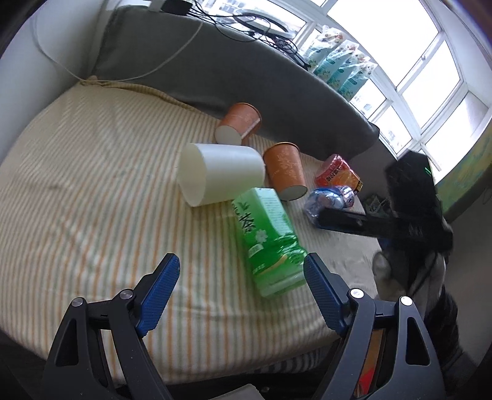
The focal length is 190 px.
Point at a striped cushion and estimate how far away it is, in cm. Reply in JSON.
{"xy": [93, 209], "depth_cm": 15.9}
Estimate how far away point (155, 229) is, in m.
0.188
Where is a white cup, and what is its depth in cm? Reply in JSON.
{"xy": [212, 172], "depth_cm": 18.9}
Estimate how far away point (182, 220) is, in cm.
21.1
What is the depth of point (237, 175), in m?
0.212
